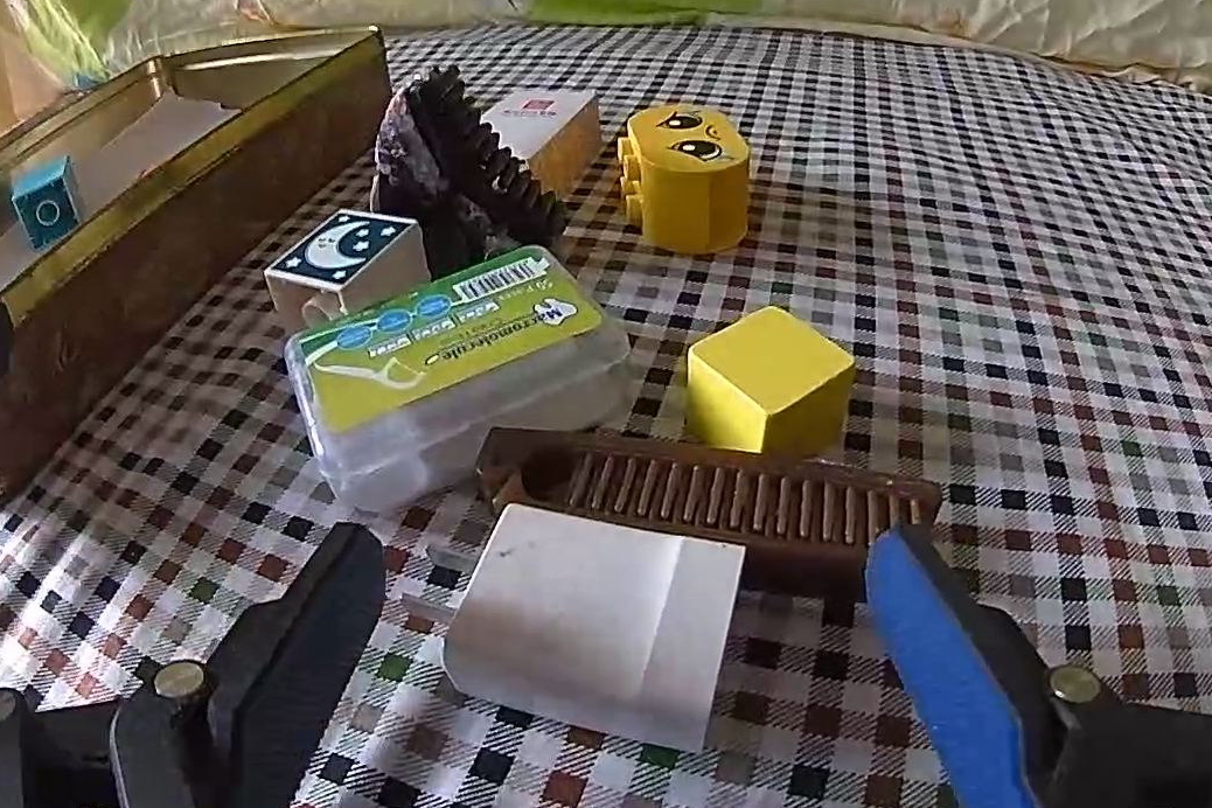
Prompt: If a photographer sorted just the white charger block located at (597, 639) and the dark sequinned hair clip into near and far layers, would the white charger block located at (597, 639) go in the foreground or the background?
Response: The foreground.

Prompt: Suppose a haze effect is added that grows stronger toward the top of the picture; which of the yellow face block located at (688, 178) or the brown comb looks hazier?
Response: The yellow face block.

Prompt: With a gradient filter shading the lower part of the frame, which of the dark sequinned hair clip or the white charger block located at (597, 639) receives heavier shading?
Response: The white charger block.

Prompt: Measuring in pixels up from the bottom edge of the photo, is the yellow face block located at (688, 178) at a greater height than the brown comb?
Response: Yes.

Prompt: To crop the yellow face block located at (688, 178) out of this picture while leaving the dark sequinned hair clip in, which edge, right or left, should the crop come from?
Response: Right.

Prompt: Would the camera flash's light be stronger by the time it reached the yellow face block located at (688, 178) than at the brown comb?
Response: No.

